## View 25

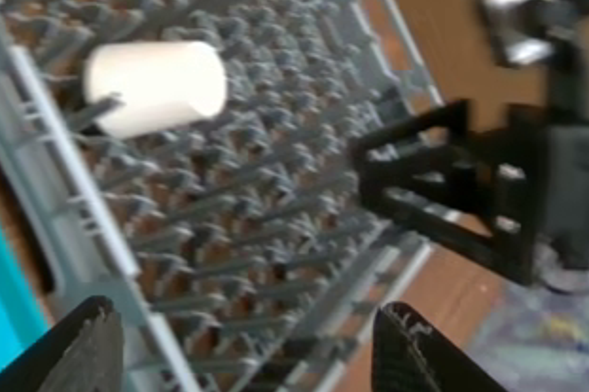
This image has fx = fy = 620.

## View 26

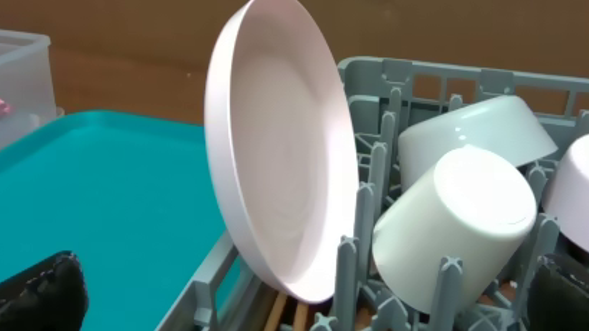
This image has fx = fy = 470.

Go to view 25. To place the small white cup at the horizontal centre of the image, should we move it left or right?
right

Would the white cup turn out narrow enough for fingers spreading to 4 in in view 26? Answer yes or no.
yes

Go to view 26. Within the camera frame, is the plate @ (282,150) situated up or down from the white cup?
up

